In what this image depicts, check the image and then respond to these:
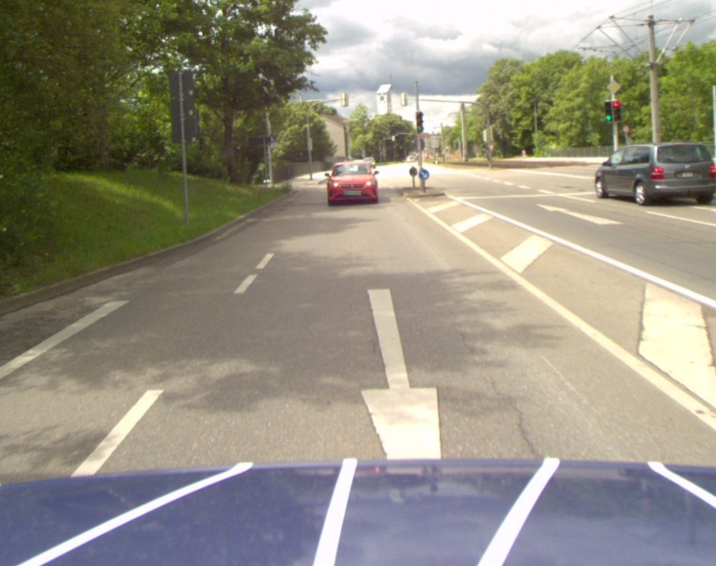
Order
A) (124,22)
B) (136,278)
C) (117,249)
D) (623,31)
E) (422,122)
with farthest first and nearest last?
(623,31) > (422,122) > (117,249) > (136,278) > (124,22)

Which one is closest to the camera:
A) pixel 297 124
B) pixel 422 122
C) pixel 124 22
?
pixel 124 22

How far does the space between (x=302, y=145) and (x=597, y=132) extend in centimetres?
3823

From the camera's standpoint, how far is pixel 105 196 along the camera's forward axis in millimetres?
15155

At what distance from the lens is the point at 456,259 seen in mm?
9516

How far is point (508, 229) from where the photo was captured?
12.6m

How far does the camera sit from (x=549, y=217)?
1450cm

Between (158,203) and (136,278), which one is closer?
(136,278)

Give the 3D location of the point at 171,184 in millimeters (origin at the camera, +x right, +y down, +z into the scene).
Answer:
(-6493, -3436, 20345)

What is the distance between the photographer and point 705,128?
48.0m

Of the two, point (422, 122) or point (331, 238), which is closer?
point (331, 238)

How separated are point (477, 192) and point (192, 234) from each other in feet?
45.0

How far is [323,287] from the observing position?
26.0 ft

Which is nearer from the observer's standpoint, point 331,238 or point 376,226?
point 331,238

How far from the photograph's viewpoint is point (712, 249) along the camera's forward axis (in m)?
9.62

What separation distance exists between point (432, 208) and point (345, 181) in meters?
3.25

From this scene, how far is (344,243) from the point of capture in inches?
469

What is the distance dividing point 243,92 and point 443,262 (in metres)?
17.4

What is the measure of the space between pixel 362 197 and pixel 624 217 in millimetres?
8402

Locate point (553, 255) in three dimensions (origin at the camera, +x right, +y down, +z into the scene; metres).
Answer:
(3.07, -0.47, 9.50)

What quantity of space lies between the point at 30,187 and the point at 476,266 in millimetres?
6250

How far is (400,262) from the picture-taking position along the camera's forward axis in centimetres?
953

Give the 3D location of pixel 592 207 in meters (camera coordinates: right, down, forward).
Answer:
(6.38, -2.08, 16.23)
